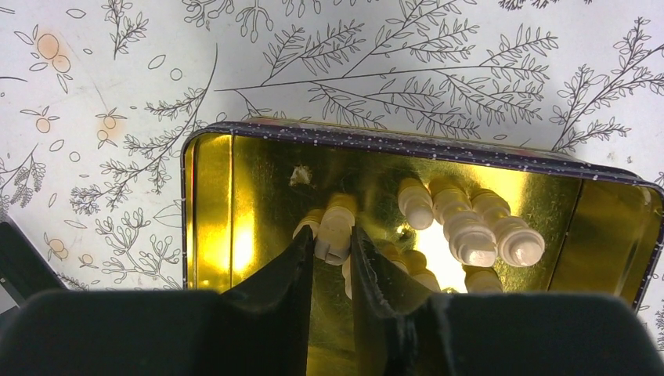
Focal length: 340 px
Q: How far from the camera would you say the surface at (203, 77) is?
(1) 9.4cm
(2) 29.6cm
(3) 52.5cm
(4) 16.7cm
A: (4)
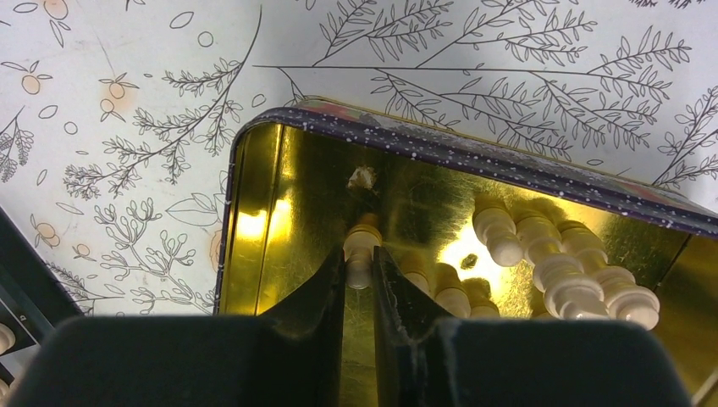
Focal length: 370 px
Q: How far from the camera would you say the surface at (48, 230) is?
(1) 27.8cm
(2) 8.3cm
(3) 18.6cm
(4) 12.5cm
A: (3)
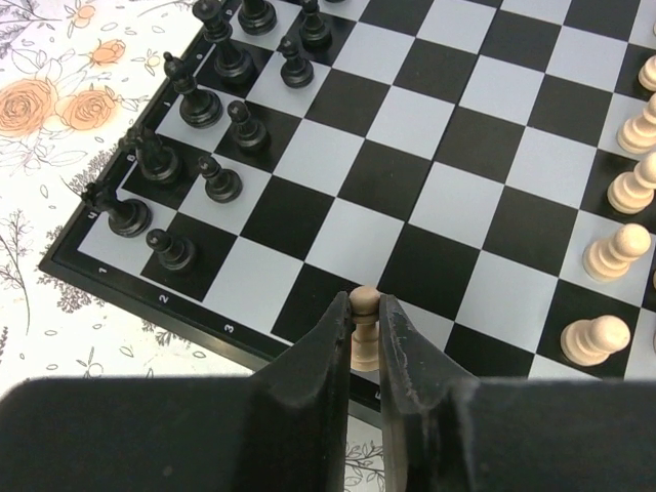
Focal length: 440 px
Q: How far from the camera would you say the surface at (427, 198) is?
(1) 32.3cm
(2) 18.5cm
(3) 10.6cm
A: (2)
